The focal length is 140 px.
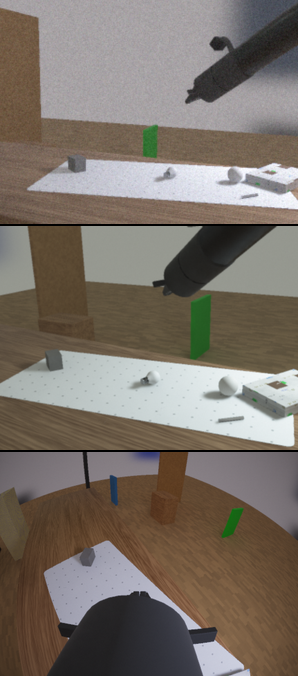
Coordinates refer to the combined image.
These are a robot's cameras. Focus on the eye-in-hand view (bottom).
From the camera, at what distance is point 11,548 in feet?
3.756

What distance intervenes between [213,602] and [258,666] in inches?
27.99

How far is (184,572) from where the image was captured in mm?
1325

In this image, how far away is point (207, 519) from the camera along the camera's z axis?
2148mm

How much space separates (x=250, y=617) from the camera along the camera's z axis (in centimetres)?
98.7

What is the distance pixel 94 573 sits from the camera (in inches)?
16.70

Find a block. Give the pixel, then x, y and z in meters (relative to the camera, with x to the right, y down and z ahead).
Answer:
(87, 557), at (-0.191, -0.021, 0.417)

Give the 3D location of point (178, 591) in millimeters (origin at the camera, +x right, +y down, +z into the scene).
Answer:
(84, 78, 399)

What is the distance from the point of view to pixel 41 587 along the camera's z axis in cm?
36.7

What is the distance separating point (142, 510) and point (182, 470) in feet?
3.437

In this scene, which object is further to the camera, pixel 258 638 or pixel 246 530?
pixel 246 530

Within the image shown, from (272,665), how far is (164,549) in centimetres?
159.6

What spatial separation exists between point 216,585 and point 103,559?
1.122 m

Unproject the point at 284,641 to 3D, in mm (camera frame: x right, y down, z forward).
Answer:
(1304, 740, 772)

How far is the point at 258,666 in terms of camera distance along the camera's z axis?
67.7cm

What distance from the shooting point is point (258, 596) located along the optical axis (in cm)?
115.2

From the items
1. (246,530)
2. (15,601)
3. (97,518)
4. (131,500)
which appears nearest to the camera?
(97,518)

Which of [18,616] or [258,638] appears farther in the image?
[258,638]
